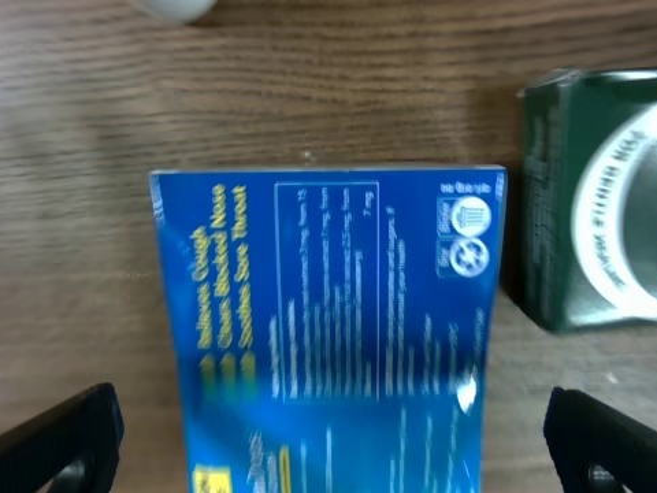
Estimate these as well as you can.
distance from fingertips to the blue box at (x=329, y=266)?
Approx. 0.031 m
